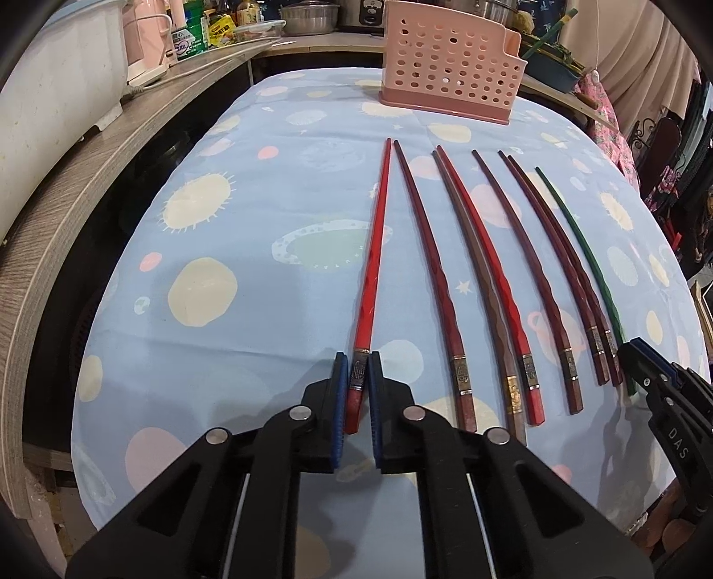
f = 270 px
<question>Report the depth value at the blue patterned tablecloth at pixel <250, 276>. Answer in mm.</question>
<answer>I'd estimate 151 millimeters.</answer>
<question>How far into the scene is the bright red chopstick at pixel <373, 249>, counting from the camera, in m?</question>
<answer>Maybe 0.162 meters.</answer>
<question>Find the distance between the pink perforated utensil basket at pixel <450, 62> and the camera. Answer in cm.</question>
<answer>22.5 centimeters or so.</answer>
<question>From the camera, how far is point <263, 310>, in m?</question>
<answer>0.140 meters.</answer>
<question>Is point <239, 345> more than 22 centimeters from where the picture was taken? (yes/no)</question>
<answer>No</answer>
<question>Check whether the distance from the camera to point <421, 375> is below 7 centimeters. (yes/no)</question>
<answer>No</answer>
